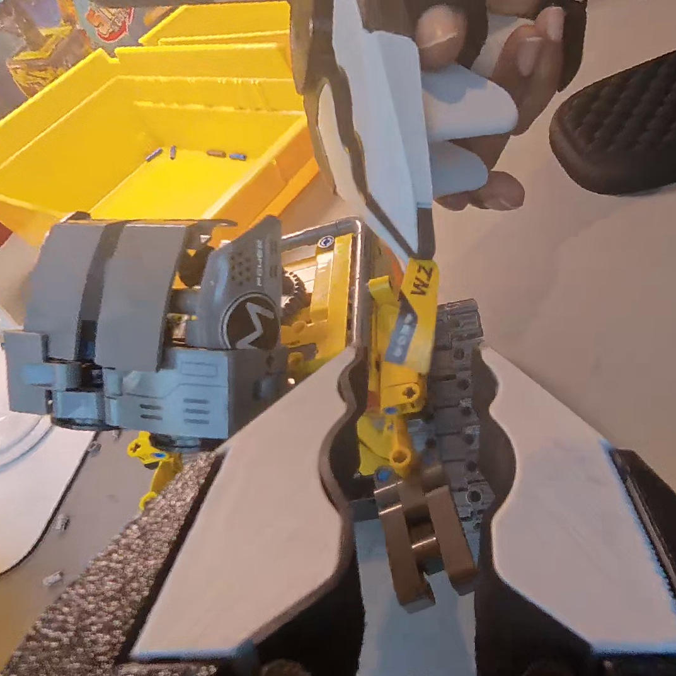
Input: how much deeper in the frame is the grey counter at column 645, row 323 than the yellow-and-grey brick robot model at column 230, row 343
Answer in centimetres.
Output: Just about 11.4 cm.
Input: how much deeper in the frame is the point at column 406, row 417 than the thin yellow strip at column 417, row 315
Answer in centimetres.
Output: Just about 2.9 cm.
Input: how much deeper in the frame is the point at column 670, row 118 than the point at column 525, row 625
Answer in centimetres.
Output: Just about 27.2 cm.
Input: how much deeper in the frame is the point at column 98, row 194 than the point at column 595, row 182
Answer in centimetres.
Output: Just about 30.2 cm.
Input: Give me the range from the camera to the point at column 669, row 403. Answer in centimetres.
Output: 23.0 cm.
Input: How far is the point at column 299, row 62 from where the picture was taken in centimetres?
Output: I'd estimate 23.7 cm.
